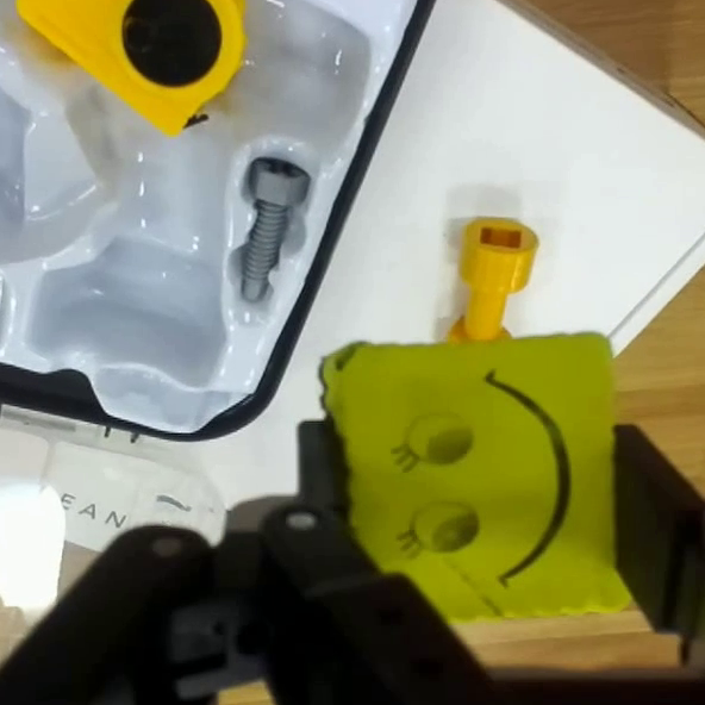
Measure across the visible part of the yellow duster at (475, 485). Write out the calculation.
Real size: about 4.9 cm
Edges: (465, 342), (486, 619)
Size in the image = sqrt((486 - 465)^2 + (619 - 342)^2) = 278 px
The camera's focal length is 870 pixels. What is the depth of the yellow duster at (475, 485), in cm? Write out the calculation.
Depth = focal length * real size / size in the image = 870 * 4.9 / 278 = 15.3 cm
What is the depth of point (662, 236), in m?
0.374
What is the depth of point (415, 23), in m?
0.272
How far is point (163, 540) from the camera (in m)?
0.117
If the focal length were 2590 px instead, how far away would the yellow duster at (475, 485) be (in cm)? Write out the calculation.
Depth = focal length * real size / size in the image = 2590 * 4.9 / 278 = 45.7 cm
